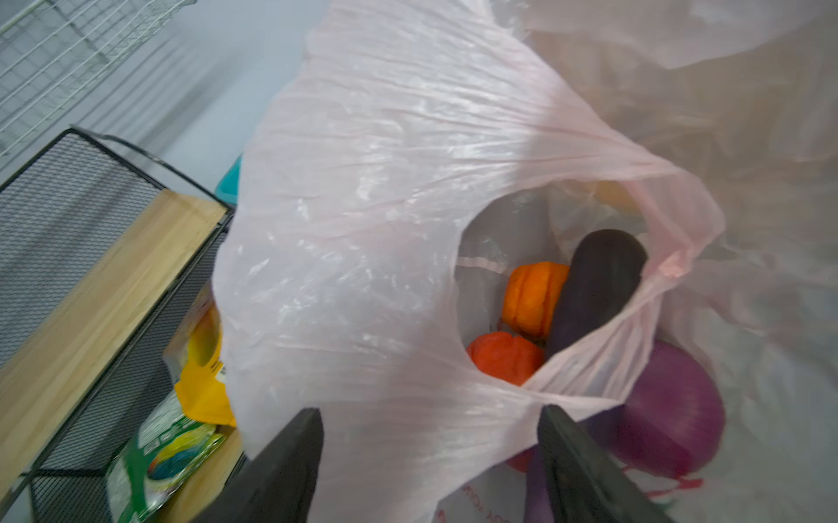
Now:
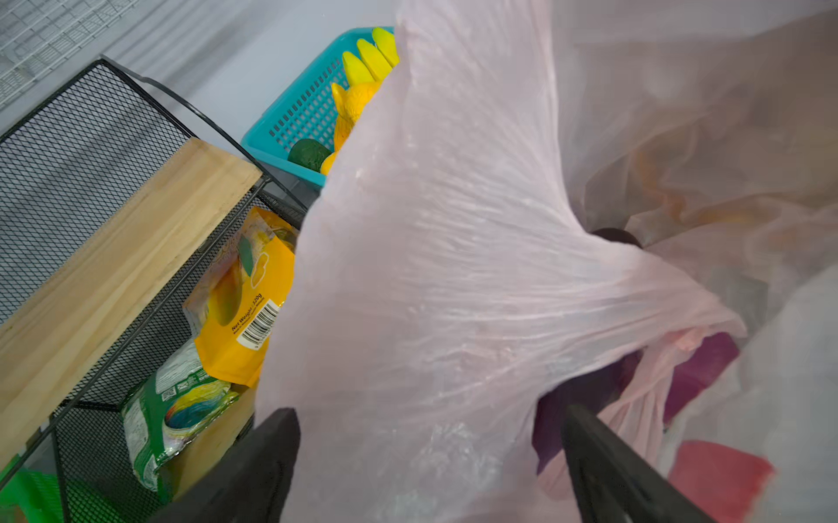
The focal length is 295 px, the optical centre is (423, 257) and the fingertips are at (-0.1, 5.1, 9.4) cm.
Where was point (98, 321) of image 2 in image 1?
[69, 372]
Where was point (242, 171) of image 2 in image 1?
[207, 210]
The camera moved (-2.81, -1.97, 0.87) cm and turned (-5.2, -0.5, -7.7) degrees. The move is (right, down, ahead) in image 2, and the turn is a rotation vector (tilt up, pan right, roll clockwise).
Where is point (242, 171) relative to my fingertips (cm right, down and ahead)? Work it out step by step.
In image 1: (207, 210)
Lens distortion: small
Without the rotation = (207, 210) rotated by (5.2, 0.5, 7.7) degrees = (216, 153)
Disparity in x = 216 - 242 = -26 px
Pixels from centre = 216 - 423 = -207 px
Depth = (focal length * move right - pixels from centre * move ahead) / disparity = (295 * (-2.81) - (-207) * 0.87) / (-26) = (-828.95 - (-180.09)) / (-26) = -648.86 / (-26) = 25.0 cm
Right of the camera ≈ -15.5 cm
Down from the camera ≈ -6.8 cm
Offset = (right, down, depth) - fingertips = (-15.5, -6.8, 25.0) - (-0.1, 5.1, 9.4) = (-15.4, -11.9, 15.6) cm
Is that point where the fingertips would close? no
